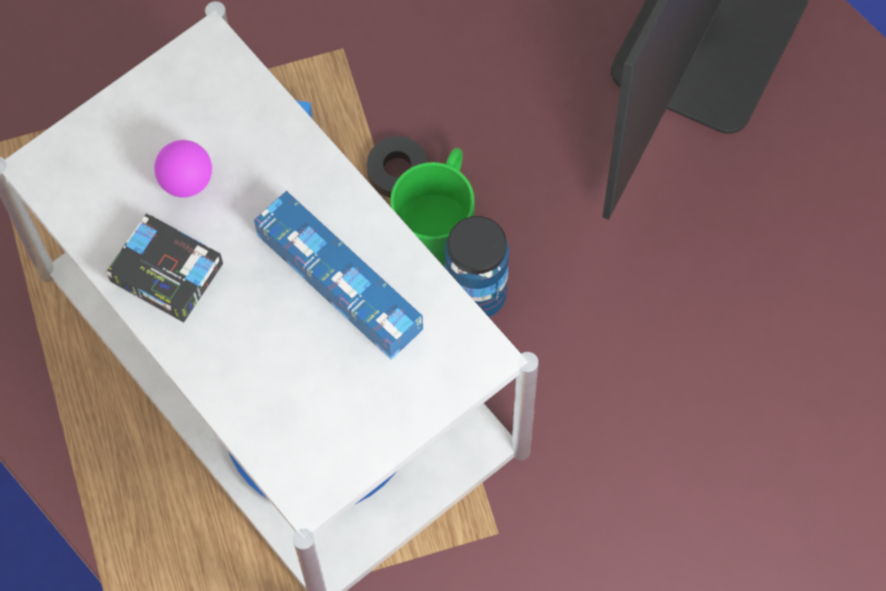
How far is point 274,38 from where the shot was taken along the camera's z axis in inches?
101.30

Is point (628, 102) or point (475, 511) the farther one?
point (475, 511)

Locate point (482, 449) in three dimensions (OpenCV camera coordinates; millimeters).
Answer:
(42, 164, 2371)

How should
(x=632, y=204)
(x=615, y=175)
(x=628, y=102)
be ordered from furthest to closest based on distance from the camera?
1. (x=632, y=204)
2. (x=615, y=175)
3. (x=628, y=102)

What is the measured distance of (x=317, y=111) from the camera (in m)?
2.538

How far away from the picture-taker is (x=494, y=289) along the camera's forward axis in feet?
7.764

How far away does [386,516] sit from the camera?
2.345m

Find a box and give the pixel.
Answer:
[164,267]

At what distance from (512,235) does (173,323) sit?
489mm

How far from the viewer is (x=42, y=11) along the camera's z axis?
101.93 inches

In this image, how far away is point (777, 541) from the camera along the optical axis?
7.707 ft

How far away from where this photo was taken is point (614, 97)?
2.541 m

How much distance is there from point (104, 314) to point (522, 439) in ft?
1.595

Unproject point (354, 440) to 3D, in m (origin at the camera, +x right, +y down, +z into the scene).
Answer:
(-0.083, 0.137, 2.094)

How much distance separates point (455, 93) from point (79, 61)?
436 mm

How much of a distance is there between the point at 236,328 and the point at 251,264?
0.220 ft

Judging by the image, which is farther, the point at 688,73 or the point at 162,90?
the point at 688,73

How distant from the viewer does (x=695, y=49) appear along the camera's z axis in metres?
2.458
